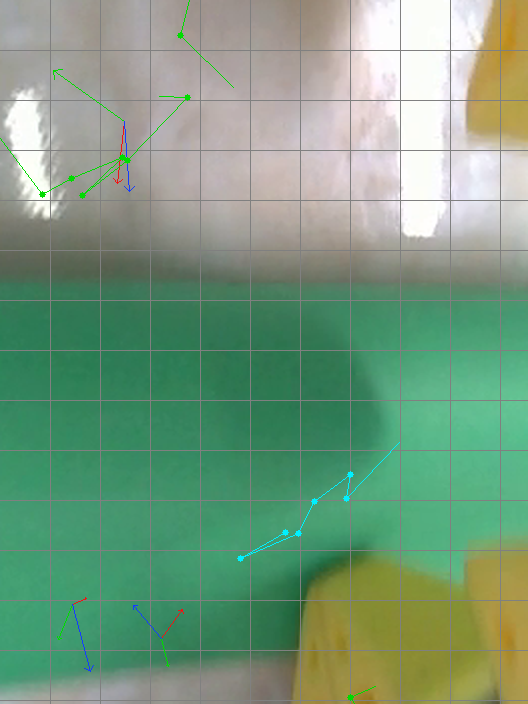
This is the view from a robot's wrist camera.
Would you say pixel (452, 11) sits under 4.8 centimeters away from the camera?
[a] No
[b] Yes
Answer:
a
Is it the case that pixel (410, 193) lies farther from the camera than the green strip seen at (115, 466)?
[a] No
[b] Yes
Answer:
b
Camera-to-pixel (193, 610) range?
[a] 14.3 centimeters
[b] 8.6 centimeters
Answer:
a
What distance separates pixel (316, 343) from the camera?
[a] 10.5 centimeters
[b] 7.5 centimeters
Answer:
a
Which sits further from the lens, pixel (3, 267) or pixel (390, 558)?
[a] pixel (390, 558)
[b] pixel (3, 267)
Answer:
a
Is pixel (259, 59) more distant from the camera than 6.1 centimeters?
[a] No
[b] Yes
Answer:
b
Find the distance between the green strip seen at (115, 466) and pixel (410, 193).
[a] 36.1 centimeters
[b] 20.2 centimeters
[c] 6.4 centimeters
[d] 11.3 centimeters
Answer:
c
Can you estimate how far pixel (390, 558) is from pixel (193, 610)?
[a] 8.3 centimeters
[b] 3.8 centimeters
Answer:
b
